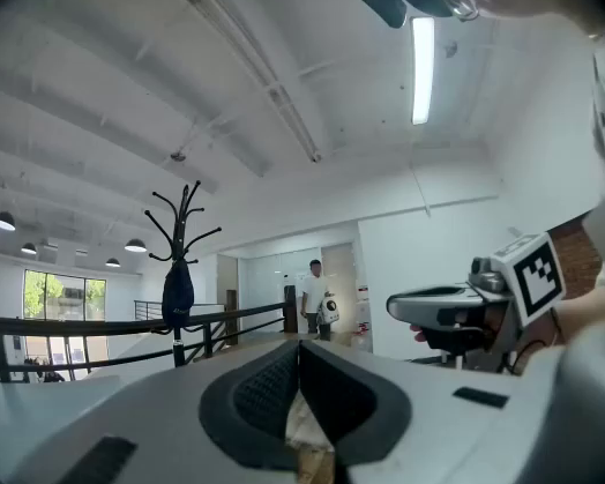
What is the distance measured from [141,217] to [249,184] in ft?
11.359

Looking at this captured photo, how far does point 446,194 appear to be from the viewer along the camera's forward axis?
7.423ft

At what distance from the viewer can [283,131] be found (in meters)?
2.621

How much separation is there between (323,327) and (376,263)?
1692mm

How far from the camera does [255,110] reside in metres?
2.194

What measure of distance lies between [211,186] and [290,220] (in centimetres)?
226.8

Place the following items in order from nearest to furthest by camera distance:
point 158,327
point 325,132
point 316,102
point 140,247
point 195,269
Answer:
point 158,327 → point 316,102 → point 325,132 → point 140,247 → point 195,269

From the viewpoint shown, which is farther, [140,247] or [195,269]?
[195,269]

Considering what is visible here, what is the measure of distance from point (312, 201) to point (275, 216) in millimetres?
764

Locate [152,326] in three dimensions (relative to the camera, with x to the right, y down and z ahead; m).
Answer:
(-1.065, 0.594, 0.921)

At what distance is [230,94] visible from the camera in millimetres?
1875

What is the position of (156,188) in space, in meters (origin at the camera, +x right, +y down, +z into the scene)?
(-3.382, -1.287, 3.255)

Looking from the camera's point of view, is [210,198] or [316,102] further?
[210,198]

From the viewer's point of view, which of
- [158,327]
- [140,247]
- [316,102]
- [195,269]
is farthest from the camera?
[195,269]

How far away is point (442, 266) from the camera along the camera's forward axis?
7.083 ft

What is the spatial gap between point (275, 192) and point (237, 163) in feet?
3.191

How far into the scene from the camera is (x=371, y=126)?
8.130ft

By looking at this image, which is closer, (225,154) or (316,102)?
(316,102)

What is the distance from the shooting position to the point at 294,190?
3.254 m

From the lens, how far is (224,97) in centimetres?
190.5

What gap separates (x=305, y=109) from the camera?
2.108 m

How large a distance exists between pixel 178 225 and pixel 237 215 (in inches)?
122.05

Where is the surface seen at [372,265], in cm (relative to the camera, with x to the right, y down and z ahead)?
(106.9, 34.7, 255.4)
